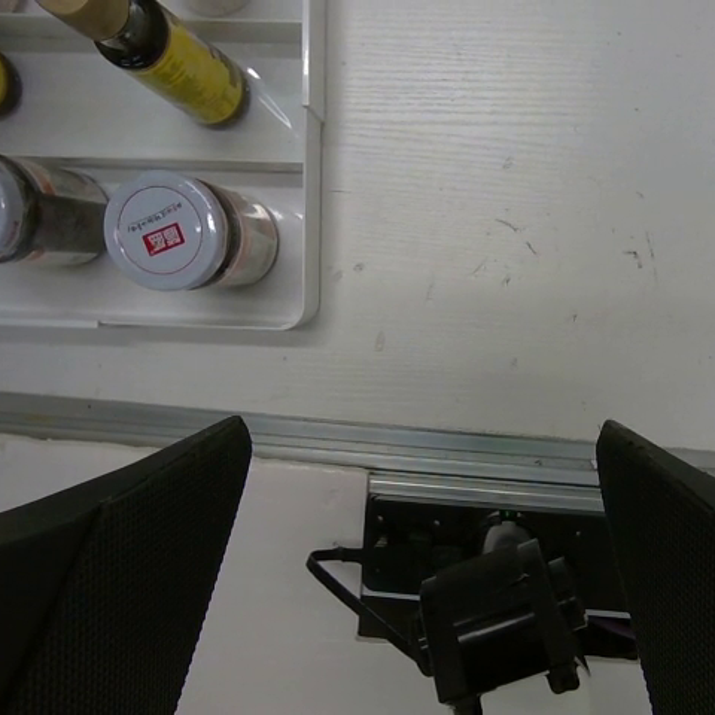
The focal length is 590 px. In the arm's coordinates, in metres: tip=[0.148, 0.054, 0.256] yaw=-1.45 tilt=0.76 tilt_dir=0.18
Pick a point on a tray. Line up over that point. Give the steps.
Tray: pixel (264, 157)
Where the gripper would land: (458, 342)
Error right in the image ≈ -0.127 m
Error up in the image ≈ 0.122 m
Image right, in the arm's axes = (cos(yaw), sin(yaw)) = (cos(-1.45), sin(-1.45)) = (0.121, -0.993)
Image up, in the arm's axes = (-sin(yaw), cos(yaw)) = (0.993, 0.121)
Move = error right × image right + error up × image up = -0.127 × (0.121, -0.993) + 0.122 × (0.993, 0.121) = (0.106, 0.141) m
Goal = tip + move = (0.148, 0.054) + (0.106, 0.141) = (0.254, 0.195) m
Distance to move = √(0.106² + 0.141²) = 0.176 m
Lined up already (within 0.02 m)? 0.176 ≥ 0.02, so no
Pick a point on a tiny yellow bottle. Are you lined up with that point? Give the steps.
Tiny yellow bottle: pixel (136, 33)
Where the gripper would land: (458, 342)
Error right in the image ≈ -0.142 m
Error up in the image ≈ 0.151 m
Image right, in the arm's axes = (cos(yaw), sin(yaw)) = (cos(-1.45), sin(-1.45)) = (0.121, -0.993)
Image up, in the arm's axes = (-sin(yaw), cos(yaw)) = (0.993, 0.121)
Move = error right × image right + error up × image up = -0.142 × (0.121, -0.993) + 0.151 × (0.993, 0.121) = (0.133, 0.159) m
Goal = tip + move = (0.148, 0.054) + (0.133, 0.159) = (0.281, 0.213) m
Distance to move = √(0.133² + 0.159²) = 0.207 m
Lined up (within 0.02 m)? 0.207 ≥ 0.02, so no
